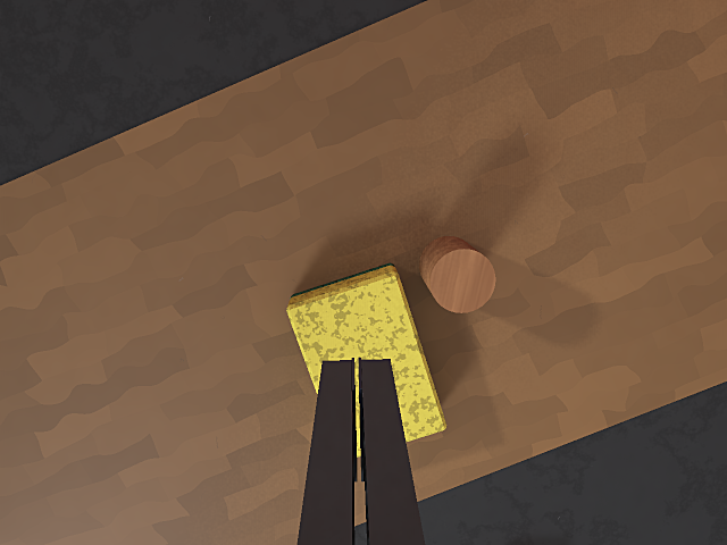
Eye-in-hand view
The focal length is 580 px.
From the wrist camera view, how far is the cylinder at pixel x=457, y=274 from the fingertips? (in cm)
Approximately 16.4 centimetres
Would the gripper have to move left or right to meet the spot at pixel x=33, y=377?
Left
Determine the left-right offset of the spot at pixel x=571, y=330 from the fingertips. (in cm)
Right by 13.5 centimetres
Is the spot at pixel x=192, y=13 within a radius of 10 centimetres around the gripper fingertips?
No
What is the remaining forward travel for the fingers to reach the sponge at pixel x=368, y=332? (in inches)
Approximately 6.7 inches
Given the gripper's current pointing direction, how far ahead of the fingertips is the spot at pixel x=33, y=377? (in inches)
Approximately 7.7 inches
